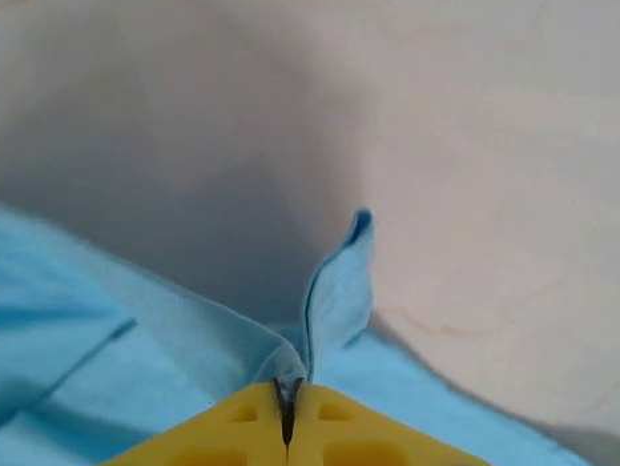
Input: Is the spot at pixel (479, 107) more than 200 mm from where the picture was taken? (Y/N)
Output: Y
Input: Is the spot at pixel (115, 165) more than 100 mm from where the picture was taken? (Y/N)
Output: Y
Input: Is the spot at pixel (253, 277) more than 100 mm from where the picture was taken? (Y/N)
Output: Y
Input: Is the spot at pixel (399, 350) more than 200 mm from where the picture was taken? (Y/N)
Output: Y
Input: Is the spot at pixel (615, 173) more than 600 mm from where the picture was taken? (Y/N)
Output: N
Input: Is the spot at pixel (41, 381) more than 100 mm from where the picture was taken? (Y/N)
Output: Y
